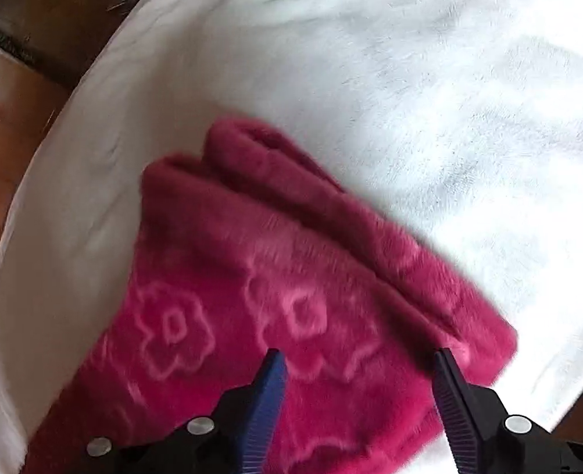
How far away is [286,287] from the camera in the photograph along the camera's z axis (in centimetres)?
13.6

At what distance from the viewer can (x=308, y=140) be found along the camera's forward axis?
0.178 meters

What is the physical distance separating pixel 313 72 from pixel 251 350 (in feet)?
0.483

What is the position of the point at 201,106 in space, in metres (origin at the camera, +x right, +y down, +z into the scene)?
(-0.065, -0.091, 0.232)

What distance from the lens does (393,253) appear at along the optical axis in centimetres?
12.9

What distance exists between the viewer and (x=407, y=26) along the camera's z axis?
0.544 ft

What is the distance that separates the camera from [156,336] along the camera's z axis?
0.145 m

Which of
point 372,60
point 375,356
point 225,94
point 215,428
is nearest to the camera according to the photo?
point 215,428

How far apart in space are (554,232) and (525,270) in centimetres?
2.5

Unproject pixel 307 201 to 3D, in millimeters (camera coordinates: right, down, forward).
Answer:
(6, -14, 146)

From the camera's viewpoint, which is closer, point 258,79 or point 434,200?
point 434,200

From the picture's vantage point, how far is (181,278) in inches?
5.92

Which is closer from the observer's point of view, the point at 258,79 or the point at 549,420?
the point at 549,420

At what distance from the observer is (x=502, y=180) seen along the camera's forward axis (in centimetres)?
13.9

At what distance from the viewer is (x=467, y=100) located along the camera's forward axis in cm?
15.0

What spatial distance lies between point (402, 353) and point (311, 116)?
12.5 centimetres

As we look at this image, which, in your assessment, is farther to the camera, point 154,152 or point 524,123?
point 154,152

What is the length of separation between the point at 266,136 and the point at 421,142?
73mm

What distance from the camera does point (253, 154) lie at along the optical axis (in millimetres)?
156

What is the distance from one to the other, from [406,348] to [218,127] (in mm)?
131

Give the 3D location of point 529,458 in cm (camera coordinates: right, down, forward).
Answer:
(4.8, 4.6, 5.1)

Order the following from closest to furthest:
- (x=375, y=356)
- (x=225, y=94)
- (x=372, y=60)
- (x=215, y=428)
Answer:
1. (x=215, y=428)
2. (x=375, y=356)
3. (x=372, y=60)
4. (x=225, y=94)
